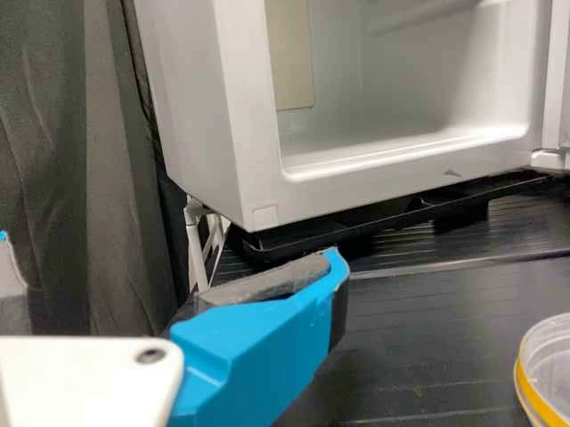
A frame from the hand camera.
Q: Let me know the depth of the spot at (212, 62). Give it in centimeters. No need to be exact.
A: 28 centimeters
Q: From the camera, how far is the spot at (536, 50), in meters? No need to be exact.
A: 0.38 meters
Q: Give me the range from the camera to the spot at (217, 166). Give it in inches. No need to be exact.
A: 13 inches
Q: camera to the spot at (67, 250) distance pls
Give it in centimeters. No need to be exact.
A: 68 centimeters
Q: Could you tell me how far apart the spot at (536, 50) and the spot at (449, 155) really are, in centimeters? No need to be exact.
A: 14 centimeters
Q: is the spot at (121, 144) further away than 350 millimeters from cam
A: yes
